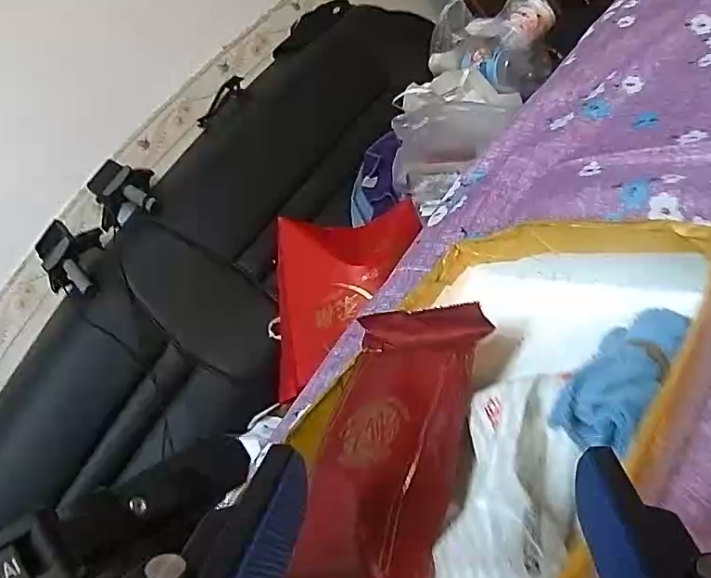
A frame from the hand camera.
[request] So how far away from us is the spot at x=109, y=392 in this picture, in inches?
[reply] 41.3 inches
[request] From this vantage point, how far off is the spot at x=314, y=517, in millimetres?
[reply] 245 millimetres
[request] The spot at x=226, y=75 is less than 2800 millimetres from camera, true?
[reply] yes
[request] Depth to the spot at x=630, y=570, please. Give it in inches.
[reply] 2.9 inches
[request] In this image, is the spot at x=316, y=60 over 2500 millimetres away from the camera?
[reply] no
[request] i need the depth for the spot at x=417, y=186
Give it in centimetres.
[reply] 107.9 centimetres
